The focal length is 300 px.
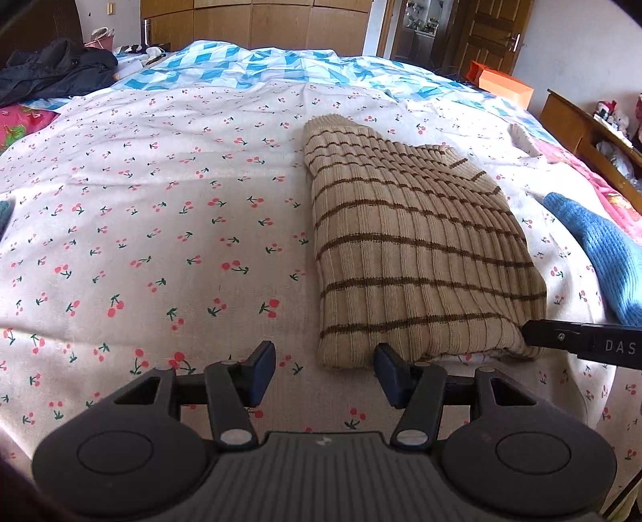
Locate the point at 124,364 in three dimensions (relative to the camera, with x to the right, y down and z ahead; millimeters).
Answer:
(-125, 54, 152)

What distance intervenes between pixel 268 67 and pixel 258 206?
63.4 centimetres

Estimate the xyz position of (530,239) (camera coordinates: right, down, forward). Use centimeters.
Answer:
(24.0, -4.6, 28.4)

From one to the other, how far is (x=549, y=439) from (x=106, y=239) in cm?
30.3

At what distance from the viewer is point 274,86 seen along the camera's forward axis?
47.1cm

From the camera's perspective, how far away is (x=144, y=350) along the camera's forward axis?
161 millimetres

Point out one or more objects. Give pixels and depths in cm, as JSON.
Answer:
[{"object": "cherry-print sheet", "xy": [161, 225], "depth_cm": 23.1}, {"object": "orange box", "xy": [506, 86], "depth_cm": 84.3}]

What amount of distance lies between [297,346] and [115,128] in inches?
18.66

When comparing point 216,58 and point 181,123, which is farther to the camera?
point 216,58

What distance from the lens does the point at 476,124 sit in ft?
1.73

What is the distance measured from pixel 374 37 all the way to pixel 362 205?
2.67 meters

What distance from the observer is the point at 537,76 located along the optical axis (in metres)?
1.42

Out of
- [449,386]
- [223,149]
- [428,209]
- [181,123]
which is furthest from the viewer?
[181,123]

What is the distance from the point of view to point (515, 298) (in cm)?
19.3

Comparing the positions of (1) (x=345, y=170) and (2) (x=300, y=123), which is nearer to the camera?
(1) (x=345, y=170)

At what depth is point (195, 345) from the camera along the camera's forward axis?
0.17 m

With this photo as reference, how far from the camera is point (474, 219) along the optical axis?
21.1 centimetres

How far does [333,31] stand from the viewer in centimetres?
161.2
